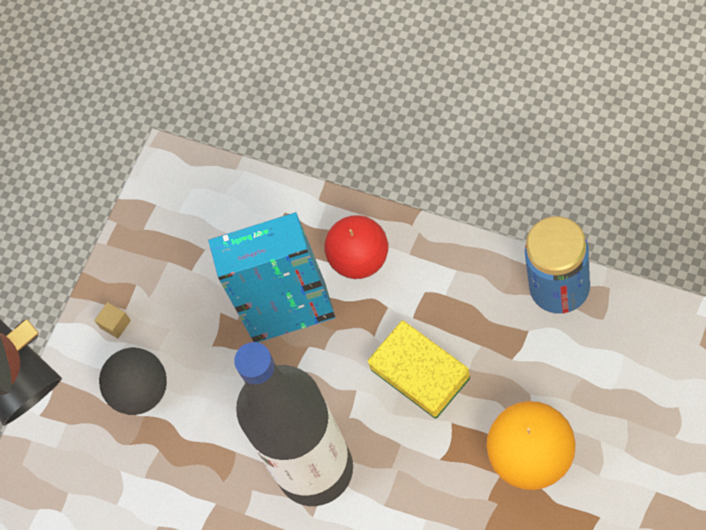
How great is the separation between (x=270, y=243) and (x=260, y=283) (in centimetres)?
4.9

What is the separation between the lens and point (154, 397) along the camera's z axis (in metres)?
1.632

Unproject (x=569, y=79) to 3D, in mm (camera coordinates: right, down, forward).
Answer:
(332, -284, 2570)

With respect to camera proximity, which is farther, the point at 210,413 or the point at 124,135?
the point at 124,135

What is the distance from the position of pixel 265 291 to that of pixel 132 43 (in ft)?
4.016

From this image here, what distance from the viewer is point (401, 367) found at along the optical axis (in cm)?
162.2

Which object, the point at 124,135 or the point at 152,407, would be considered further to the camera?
the point at 124,135

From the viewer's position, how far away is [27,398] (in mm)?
1522

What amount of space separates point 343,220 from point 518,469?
1.027 feet

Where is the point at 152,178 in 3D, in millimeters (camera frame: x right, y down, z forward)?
(-213, -91, 1778)

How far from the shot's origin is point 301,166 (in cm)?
257.7

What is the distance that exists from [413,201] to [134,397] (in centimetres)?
98.0

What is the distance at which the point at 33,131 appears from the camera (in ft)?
8.774

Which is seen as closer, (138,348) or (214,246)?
(214,246)

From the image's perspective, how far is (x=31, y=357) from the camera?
154.3 cm

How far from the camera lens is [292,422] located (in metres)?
1.422

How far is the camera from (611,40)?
258.7cm

